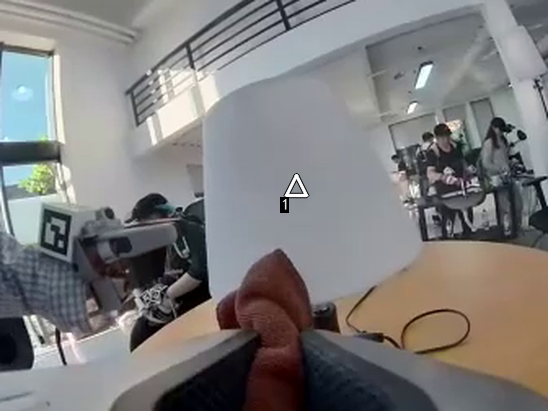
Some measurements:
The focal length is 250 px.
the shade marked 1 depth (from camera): 0.166 m
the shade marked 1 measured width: 0.154 m
